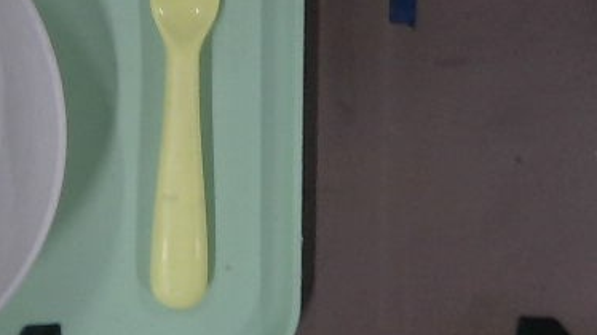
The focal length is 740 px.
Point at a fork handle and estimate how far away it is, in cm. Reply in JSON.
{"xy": [179, 222], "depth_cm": 28.2}
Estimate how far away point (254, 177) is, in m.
0.285
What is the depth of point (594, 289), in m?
0.295
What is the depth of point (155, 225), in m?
0.283
